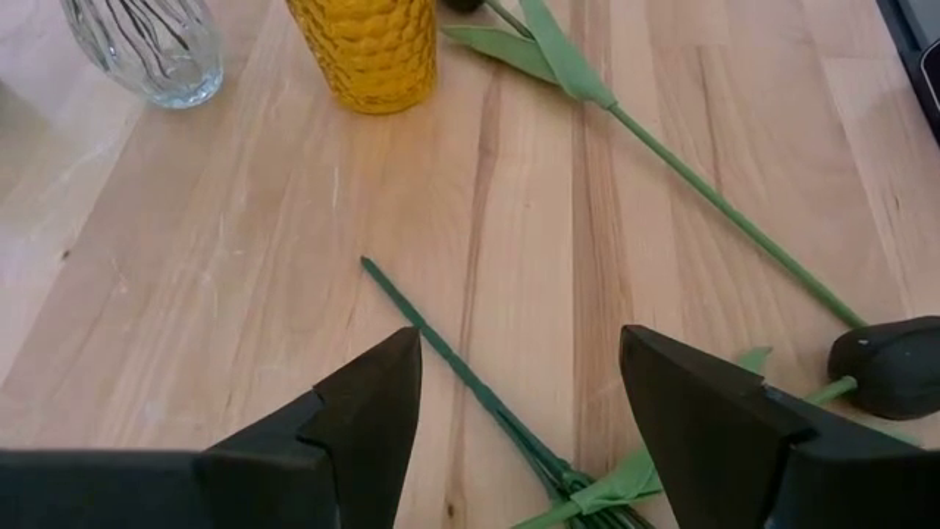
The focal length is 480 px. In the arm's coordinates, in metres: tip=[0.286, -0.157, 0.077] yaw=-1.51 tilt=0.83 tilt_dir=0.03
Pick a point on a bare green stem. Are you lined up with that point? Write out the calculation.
Bare green stem: pixel (483, 393)
Spot straight below the gripper: (492, 418)
Gap right in the picture ~ -0.002 m
Gap up in the picture ~ 0.010 m
Picture right, in the arm's axes = (cos(yaw), sin(yaw)) = (cos(-1.51), sin(-1.51)) = (0.061, -0.998)
Picture up, in the arm's axes = (-sin(yaw), cos(yaw)) = (0.998, 0.061)
Move = gap right * picture right + gap up * picture up = -0.002 * (0.061, -0.998) + 0.010 * (0.998, 0.061) = (0.010, 0.003) m
Target = tip + move = (0.286, -0.157) + (0.010, 0.003) = (0.296, -0.154) m
Distance to move = sqrt(0.010**2 + 0.003**2) = 0.010 m
Lined up (within 0.02 m)? 0.010 < 0.02, so yes
